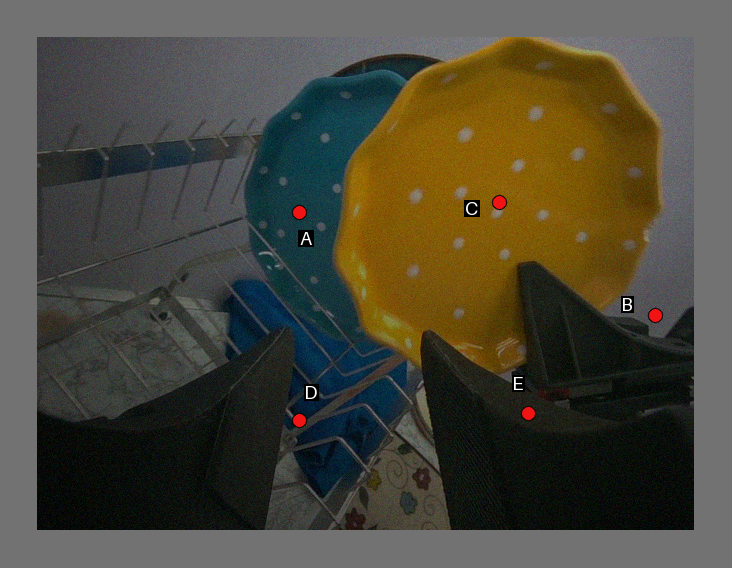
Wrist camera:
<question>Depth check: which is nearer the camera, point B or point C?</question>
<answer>point C</answer>
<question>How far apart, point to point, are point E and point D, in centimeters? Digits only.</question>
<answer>57.1</answer>
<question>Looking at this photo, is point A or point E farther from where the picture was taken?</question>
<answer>point A</answer>
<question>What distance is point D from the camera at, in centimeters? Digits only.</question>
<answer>60.2</answer>
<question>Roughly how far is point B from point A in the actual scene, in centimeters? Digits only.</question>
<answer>79.8</answer>
